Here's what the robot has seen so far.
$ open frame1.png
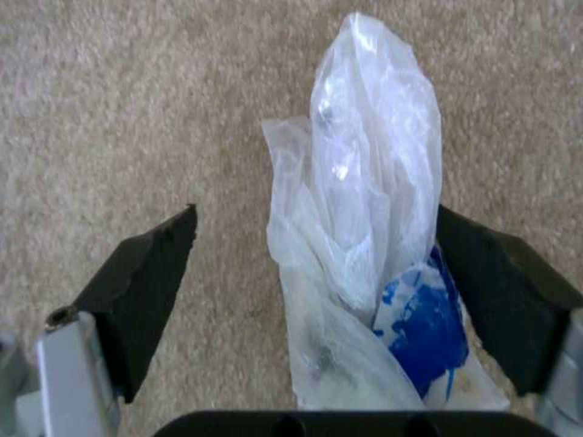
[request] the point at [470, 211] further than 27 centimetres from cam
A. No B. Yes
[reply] A
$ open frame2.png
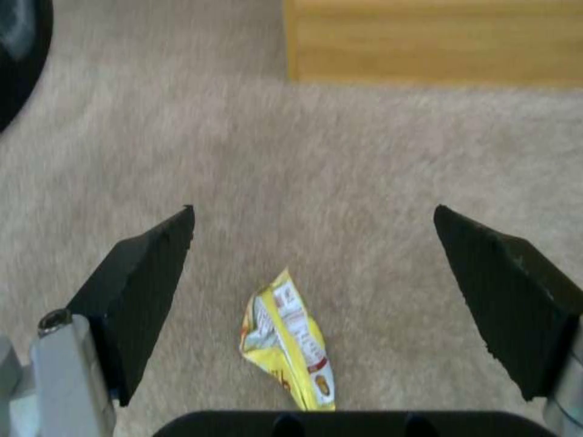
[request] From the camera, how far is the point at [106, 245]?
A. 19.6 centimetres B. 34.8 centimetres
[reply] B
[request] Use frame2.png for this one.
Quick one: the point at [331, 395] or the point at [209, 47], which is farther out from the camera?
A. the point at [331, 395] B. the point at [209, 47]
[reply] B
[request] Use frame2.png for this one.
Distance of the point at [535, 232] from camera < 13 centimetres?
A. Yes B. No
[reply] B
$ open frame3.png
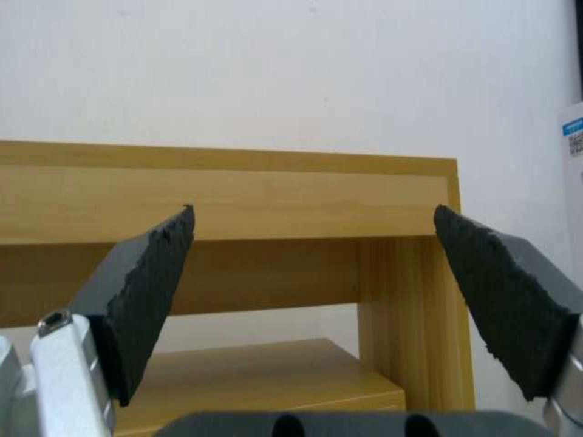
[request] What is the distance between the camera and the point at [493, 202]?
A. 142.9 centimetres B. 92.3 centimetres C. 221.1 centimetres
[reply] A
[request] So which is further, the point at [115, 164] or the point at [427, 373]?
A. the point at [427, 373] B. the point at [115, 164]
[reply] A
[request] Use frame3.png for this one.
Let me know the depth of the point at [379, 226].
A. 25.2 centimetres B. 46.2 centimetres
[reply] B
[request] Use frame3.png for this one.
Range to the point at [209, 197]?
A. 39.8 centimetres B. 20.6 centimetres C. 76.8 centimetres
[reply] A
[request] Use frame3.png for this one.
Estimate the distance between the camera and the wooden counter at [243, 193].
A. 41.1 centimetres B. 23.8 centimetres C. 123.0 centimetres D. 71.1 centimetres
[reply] A
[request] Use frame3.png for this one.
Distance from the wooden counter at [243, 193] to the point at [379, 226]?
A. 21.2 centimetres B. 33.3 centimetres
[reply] A
